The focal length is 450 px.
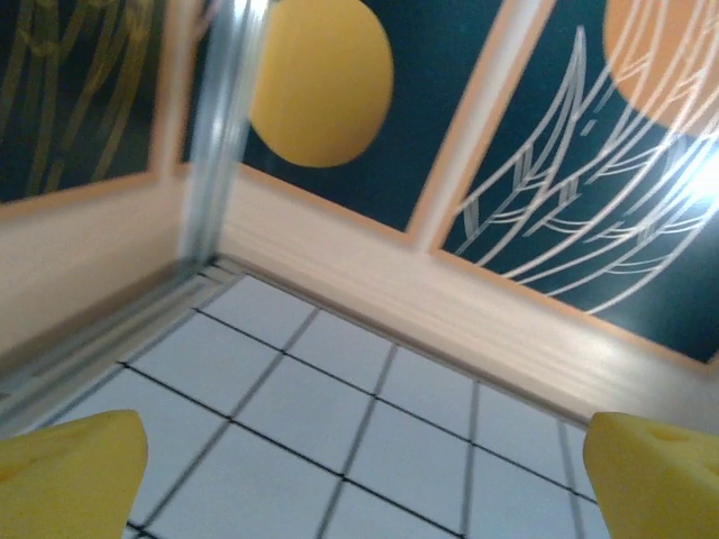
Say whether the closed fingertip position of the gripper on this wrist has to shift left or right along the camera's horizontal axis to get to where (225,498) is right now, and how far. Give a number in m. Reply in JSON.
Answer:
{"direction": "left", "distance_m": 0.091}

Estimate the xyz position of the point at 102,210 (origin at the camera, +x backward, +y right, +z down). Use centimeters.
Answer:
(-40.5, -23.4, -5.6)

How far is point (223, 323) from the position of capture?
17.70 inches

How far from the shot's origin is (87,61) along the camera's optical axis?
1.071 ft

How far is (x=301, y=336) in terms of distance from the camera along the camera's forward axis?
0.472m

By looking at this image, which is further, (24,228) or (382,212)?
(382,212)

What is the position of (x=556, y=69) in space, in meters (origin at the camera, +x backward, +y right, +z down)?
(-0.411, 0.186, -0.189)

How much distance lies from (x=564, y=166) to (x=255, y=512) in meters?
0.407

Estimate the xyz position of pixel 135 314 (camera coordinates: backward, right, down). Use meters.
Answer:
(-0.428, -0.215, 0.042)

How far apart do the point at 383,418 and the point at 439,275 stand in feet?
0.596

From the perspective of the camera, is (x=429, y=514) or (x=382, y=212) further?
(x=382, y=212)

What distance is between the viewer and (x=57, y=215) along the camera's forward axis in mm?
358

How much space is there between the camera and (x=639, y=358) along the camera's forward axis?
483 millimetres

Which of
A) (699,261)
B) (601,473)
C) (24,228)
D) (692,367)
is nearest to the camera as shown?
(601,473)

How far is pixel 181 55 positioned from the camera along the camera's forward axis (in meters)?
0.416

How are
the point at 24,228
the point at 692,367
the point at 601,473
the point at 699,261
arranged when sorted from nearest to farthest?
the point at 601,473, the point at 24,228, the point at 699,261, the point at 692,367

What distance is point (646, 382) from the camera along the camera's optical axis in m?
0.489

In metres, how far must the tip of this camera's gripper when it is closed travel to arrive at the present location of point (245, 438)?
0.280

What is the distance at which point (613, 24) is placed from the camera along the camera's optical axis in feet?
1.271

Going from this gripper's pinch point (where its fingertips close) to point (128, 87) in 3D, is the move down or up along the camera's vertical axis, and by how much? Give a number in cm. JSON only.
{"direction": "up", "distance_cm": 19.1}

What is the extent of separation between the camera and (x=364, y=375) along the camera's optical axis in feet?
1.479

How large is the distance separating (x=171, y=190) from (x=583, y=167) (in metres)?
0.434

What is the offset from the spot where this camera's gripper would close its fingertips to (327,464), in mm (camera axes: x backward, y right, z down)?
(-252, -25, 116)

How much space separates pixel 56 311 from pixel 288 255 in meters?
0.251

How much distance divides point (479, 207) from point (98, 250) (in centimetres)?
38.5

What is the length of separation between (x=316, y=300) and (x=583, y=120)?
0.351m

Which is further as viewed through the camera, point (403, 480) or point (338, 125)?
point (338, 125)
